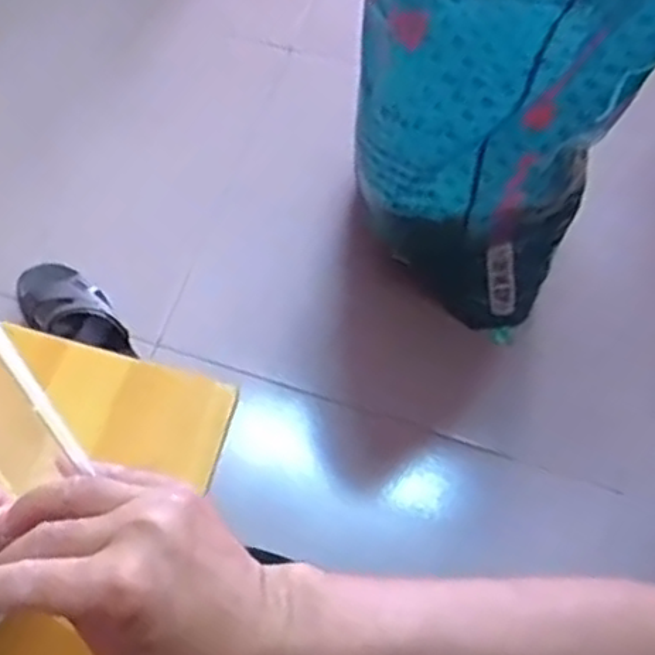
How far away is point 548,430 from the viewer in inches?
70.45

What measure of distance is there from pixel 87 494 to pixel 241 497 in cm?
78.1

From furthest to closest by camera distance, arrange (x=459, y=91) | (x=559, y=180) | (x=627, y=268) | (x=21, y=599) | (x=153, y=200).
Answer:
(x=153, y=200) > (x=627, y=268) > (x=559, y=180) > (x=459, y=91) > (x=21, y=599)

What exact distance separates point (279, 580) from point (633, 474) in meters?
1.532

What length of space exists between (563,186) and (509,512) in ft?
1.353

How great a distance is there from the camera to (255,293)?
5.988ft

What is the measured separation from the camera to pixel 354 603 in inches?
15.67

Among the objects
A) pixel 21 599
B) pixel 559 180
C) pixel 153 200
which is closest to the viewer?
pixel 21 599

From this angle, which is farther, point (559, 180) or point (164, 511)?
point (559, 180)

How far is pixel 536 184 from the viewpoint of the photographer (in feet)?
3.428

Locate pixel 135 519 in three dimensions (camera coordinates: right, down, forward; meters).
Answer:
(-0.082, 0.081, 0.358)

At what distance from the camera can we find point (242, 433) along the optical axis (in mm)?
1121

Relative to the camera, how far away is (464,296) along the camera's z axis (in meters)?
1.164

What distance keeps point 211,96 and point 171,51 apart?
113 millimetres

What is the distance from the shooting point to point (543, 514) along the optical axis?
1.119 m

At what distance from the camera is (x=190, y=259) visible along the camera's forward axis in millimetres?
1813

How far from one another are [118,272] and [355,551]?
0.918 meters

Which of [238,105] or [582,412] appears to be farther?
[582,412]

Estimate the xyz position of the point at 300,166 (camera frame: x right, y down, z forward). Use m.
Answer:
(-0.055, -0.313, 1.643)

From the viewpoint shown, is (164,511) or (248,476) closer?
(164,511)

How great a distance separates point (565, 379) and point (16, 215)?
117.1cm

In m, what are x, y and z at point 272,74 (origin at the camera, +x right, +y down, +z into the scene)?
(-0.101, -0.458, 1.518)

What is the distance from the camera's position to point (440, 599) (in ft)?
1.331
